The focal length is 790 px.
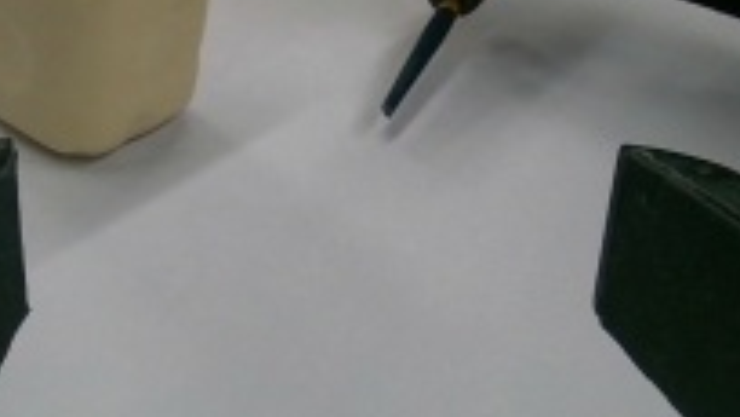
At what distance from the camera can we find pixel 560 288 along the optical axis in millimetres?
329

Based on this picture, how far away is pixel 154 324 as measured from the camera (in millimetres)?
258

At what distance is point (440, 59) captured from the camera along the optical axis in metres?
0.47

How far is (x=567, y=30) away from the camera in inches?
21.02

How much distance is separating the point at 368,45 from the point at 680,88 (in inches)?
7.45

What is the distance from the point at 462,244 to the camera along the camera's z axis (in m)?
0.34

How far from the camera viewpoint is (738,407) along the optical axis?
0.286ft

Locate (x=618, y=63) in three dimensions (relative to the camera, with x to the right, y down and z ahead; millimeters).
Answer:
(150, -90, 514)

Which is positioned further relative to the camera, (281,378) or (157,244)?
(157,244)

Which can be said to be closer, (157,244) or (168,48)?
(157,244)

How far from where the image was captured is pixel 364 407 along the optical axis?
0.26 m

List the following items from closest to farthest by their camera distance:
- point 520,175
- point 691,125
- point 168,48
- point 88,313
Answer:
point 88,313 < point 168,48 < point 520,175 < point 691,125

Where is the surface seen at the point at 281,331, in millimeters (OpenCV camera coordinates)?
(-31, 42, 271)

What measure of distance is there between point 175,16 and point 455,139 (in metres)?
0.16

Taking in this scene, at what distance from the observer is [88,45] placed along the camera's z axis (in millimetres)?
274

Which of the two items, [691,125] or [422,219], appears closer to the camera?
[422,219]

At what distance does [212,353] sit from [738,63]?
17.20 inches

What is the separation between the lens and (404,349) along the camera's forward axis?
28.1cm

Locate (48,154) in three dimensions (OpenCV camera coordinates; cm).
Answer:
(-13.4, -2.3, 31.2)

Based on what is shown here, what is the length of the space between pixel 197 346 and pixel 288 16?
0.26 m

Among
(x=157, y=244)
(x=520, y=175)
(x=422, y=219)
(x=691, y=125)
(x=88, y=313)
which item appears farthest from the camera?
(x=691, y=125)

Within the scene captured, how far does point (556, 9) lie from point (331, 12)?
16.7 cm

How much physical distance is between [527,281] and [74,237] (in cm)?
17.7
